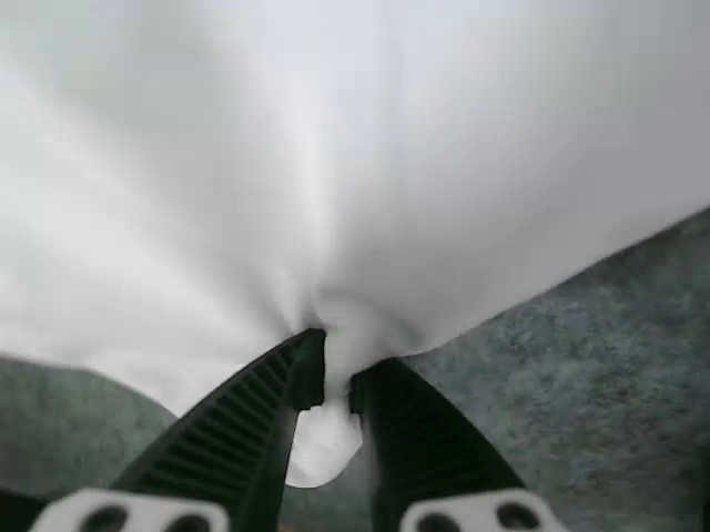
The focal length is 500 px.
1. How far does the point at 151,305 lie from the point of view of this shot in cm?
roughly 13.9 centimetres
2. How far does the point at 27,432 lie from the point of view of this shot in cm?
roughly 19.3 centimetres
3. How far does the point at 267,137 lie from the point of view of this shot in cm?
roughly 10.8 centimetres
4. How far does the point at 448,498 lie from the point of view of this shot in cm?
roughly 8.0 centimetres
5. How far does the point at 203,508 lie from the point of view of this shot in cm?
roughly 7.2 centimetres
6. How far does the point at 144,419 lie from the point of view of this shot in cm?
roughly 18.0 centimetres
